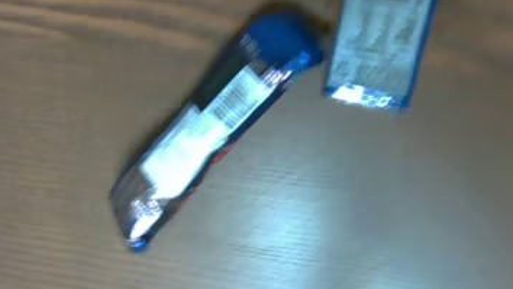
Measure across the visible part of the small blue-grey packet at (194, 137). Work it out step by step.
Real span ≈ 13.7 cm
Endpoints: (117, 220), (306, 19)
Apparent span = √((306 - 117)² + (220 - 19)²) = 276 px
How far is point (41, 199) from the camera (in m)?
0.27
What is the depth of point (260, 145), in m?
0.25
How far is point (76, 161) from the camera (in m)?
0.26
